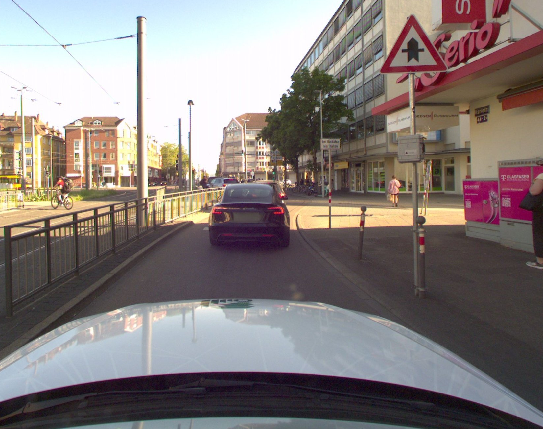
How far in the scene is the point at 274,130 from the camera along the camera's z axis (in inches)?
1366

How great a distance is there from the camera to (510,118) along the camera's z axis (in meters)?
7.57

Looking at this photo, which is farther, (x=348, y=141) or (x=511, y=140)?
(x=348, y=141)

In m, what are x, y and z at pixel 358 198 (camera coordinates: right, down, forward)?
(6.06, -1.25, 24.54)

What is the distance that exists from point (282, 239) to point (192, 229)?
3.37 m

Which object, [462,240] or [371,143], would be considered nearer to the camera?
[462,240]

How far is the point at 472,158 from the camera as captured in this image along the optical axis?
28.4 feet

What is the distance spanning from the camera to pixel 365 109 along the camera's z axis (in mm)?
29878

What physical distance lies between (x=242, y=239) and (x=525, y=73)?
612 centimetres

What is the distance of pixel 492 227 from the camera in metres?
7.91

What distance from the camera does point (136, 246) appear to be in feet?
21.1

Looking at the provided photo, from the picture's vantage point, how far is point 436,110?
8.62 m

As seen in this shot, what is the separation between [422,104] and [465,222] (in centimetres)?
304

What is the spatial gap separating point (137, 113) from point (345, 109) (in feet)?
93.2

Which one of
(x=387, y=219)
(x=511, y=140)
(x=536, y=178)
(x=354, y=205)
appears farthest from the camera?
(x=354, y=205)

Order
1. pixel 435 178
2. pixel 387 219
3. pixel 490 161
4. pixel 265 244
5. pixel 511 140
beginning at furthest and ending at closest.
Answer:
pixel 435 178, pixel 387 219, pixel 490 161, pixel 511 140, pixel 265 244

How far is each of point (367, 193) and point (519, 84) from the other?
2322 centimetres

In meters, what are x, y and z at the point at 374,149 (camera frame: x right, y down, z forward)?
(8.67, -5.68, 29.06)

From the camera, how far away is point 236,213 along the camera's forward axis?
681 centimetres

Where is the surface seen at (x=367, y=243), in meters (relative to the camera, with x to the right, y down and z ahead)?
(2.07, 0.59, 7.73)

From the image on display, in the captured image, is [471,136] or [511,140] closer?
[511,140]

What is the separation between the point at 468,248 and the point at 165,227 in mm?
7234

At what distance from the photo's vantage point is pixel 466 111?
887cm
